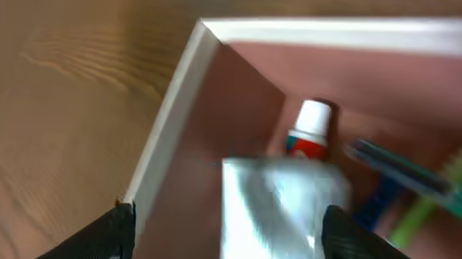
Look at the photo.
Prompt: Test item: indicate whether the shiny pack at (279,209) is located left or right of the gripper. Answer in a sentence.
Response: To grasp the shiny pack at (279,209), the jaws have to slide right.

Prompt: Along the line the hand is pointing, how far ahead of the fingertips does the toothbrush at (443,178) lie in cm? Answer in a sentence.
Response: Projected onto the approach axis, the distance from the fingertips to the toothbrush at (443,178) comes to 3.6cm.

Prompt: How should the jaws travel relative to themselves to get to the toothpaste at (309,129) in cm? Answer in a sentence.
Response: In gripper coordinates, the offset from the fingertips to the toothpaste at (309,129) is 4.4cm right, 0.4cm up and 6.8cm forward.

Prompt: The toothbrush at (443,178) left of the gripper? True or false?
Response: False.

Prompt: From the fingertips, how far forward (along the gripper axis) is the shiny pack at (279,209) in cm? Answer in a sentence.
Response: Along the tool axis, the shiny pack at (279,209) sits beyond the tool tip by 3.6cm.

